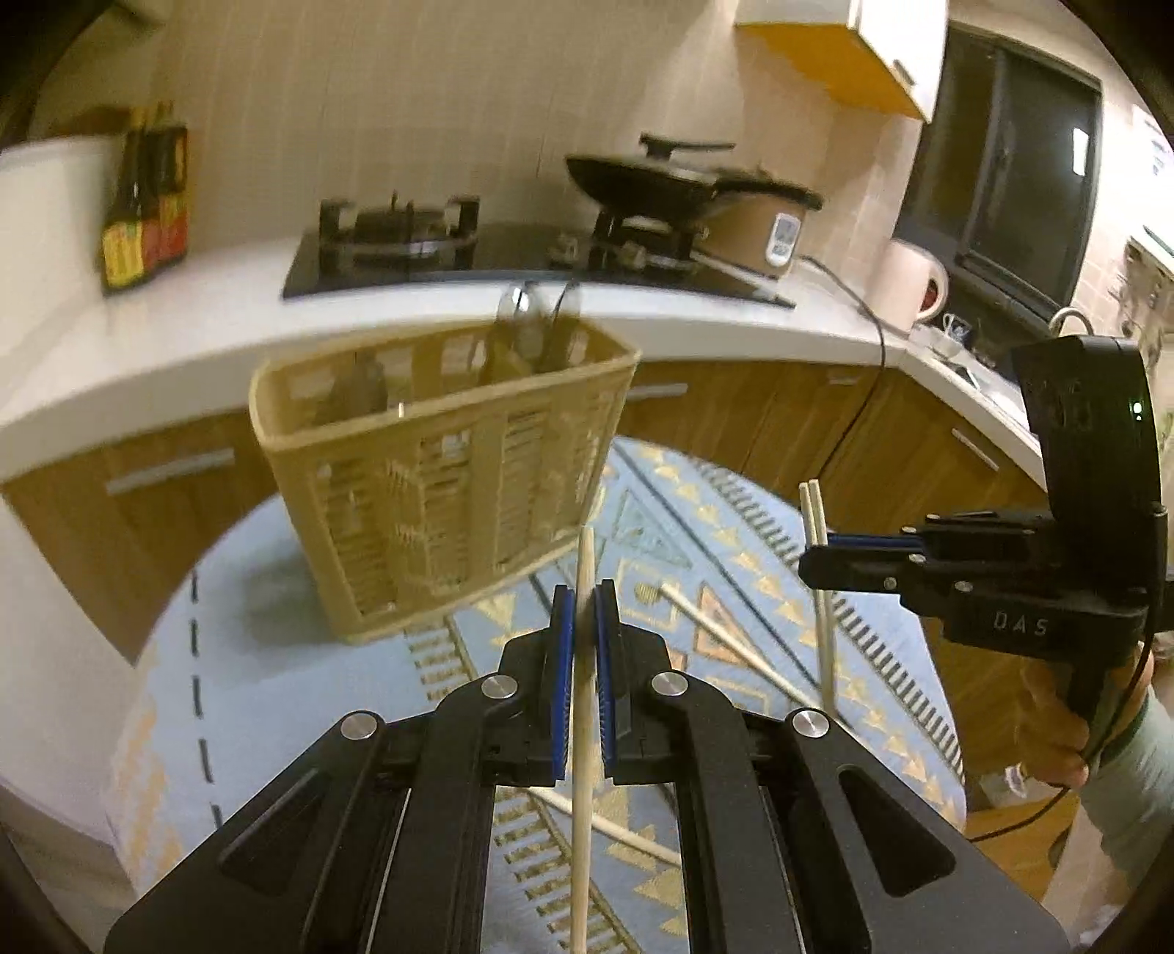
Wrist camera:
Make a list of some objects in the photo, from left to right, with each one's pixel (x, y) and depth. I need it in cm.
- black gas stove: [395, 244], 45.4 cm
- beige plastic basket: [418, 474], 17.8 cm
- black frying pan: [654, 186], 55.3 cm

